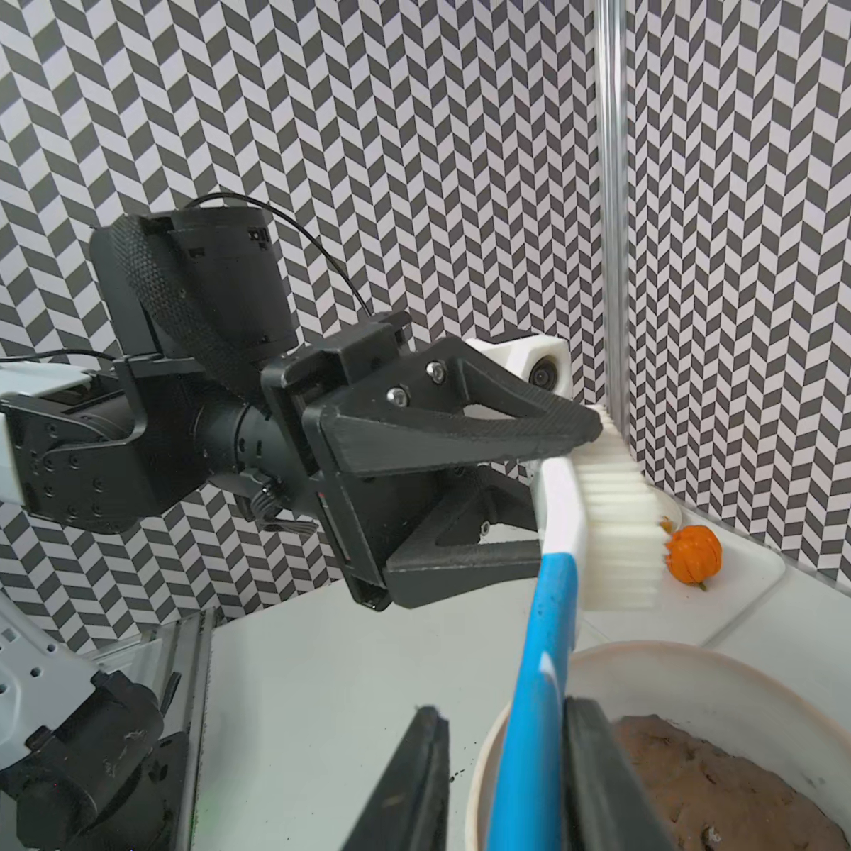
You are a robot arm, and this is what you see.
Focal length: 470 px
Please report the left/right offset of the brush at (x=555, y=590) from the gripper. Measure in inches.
Right by 0.5 inches.
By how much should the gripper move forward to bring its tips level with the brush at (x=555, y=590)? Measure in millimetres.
Roughly 14 millimetres.
